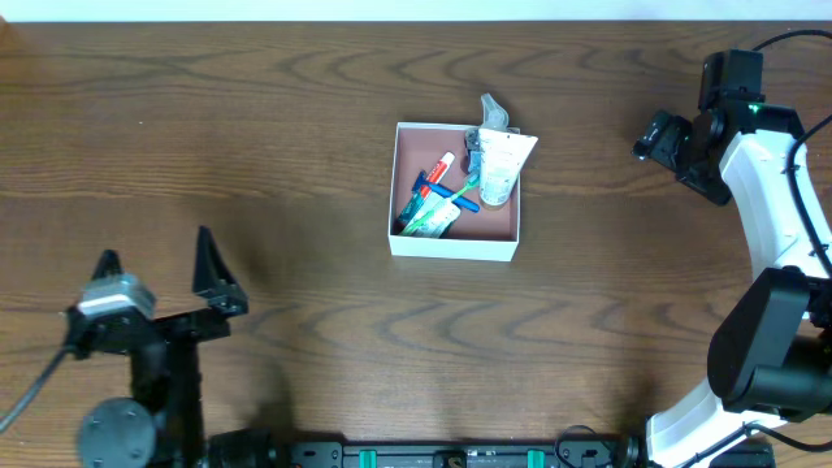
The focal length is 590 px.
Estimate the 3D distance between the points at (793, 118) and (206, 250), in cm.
57.7
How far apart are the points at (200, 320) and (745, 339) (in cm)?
44.4
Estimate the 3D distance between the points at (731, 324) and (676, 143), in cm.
34.4
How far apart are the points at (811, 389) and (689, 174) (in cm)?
35.4
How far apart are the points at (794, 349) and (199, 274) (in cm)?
49.8
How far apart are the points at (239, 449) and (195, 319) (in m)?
0.258
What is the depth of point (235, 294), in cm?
54.3
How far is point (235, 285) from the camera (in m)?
0.560
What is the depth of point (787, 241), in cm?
47.9
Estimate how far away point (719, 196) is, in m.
0.781
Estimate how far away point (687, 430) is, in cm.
60.1
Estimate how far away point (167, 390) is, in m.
0.492
